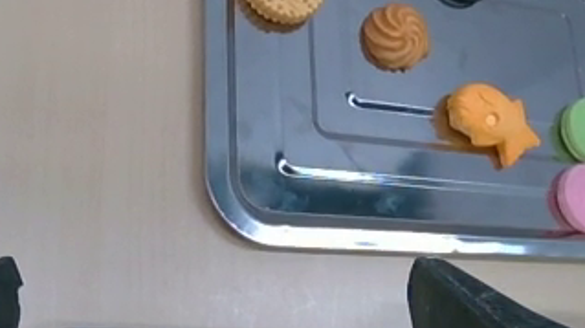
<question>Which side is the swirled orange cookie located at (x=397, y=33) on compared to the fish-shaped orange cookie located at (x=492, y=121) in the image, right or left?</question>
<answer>left</answer>
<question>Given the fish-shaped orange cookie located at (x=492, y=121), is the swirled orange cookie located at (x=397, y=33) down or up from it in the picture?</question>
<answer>up</answer>
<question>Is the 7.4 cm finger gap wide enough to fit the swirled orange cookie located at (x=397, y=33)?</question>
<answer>yes</answer>
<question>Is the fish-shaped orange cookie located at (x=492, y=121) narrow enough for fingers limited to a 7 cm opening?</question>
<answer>yes</answer>
